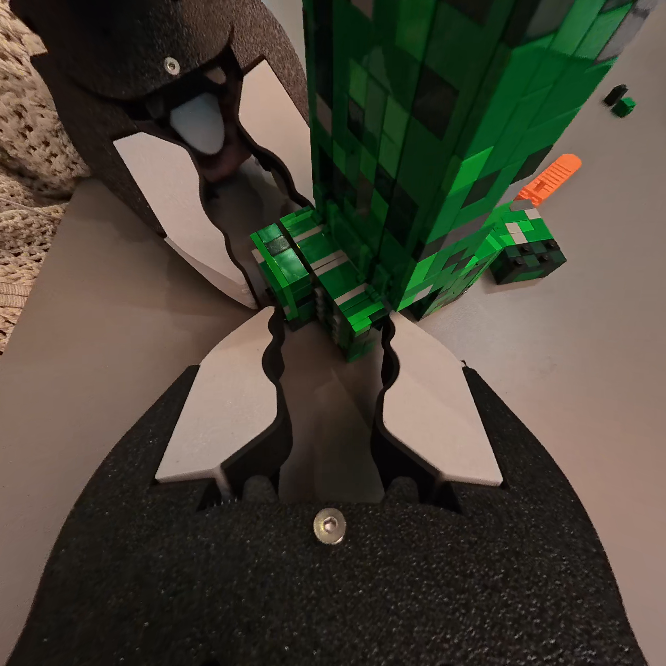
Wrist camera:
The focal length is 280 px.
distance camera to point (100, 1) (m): 0.101
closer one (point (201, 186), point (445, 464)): point (445, 464)
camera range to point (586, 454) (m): 0.137
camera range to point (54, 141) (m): 0.188
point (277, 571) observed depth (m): 0.044
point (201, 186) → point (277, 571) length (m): 0.146
